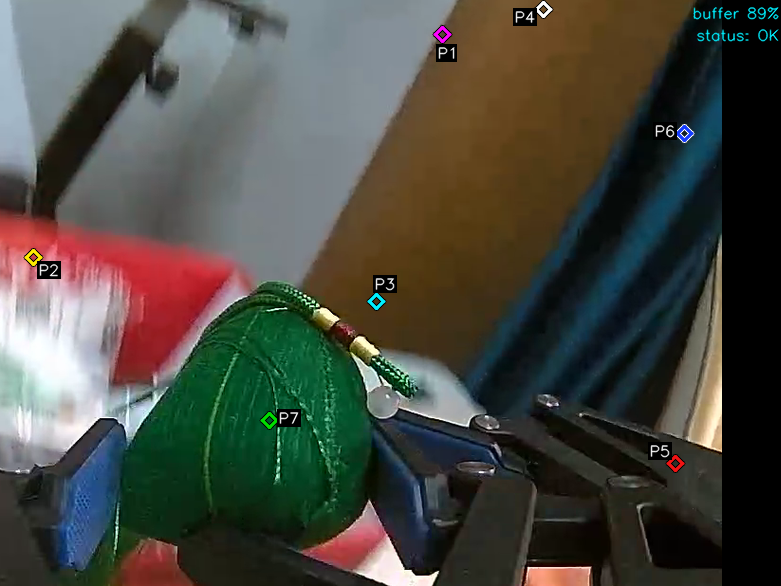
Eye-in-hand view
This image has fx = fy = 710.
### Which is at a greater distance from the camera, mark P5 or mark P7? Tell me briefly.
Farther: mark P5

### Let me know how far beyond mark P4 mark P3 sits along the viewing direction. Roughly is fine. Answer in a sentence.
It's 16 cm deeper.

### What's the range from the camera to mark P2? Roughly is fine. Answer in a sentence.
The camera is 40 cm from mark P2.

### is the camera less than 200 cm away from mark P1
yes

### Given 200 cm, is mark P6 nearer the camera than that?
yes

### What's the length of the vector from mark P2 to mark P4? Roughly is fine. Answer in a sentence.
They're about 63 cm apart.

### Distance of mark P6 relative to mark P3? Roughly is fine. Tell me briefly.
Roughly 49 cm.

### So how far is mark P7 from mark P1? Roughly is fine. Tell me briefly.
~75 cm

